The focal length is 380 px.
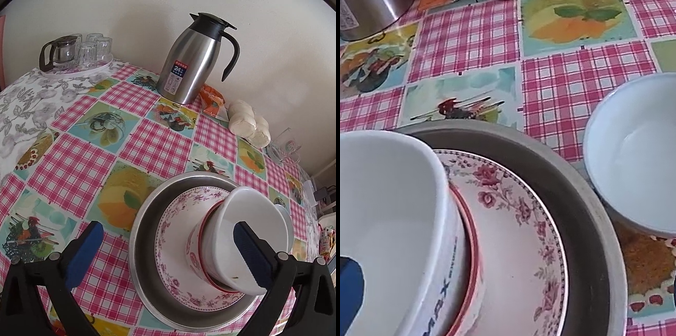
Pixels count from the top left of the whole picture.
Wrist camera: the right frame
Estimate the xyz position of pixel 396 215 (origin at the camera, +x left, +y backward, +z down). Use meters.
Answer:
(0.064, -0.207, 0.027)

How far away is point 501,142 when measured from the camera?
23.1 centimetres

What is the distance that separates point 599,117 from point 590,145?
0.87 inches

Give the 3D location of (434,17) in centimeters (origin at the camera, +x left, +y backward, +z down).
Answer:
(9.3, -43.6, -18.8)

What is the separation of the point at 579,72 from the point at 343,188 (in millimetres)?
227

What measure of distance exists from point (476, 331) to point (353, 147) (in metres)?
0.121

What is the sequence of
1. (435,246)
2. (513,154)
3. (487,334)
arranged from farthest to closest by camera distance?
(513,154), (487,334), (435,246)

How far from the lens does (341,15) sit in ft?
1.412

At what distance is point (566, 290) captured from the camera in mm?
173

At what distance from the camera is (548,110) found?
312mm

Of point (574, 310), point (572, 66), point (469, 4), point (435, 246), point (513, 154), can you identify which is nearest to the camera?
point (435, 246)

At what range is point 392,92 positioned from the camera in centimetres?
37.9

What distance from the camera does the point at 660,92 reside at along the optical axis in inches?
9.26

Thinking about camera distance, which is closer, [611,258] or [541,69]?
[611,258]

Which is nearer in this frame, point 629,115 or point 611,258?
point 611,258

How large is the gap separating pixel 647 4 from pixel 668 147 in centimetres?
19.9

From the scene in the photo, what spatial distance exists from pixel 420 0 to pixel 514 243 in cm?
34.1

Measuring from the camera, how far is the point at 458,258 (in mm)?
139

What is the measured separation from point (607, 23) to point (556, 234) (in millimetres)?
249

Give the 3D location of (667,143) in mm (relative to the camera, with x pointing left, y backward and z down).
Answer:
(-107, -237, -16)

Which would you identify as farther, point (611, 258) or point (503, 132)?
point (503, 132)

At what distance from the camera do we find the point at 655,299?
0.691 feet

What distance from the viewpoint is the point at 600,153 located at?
0.228m
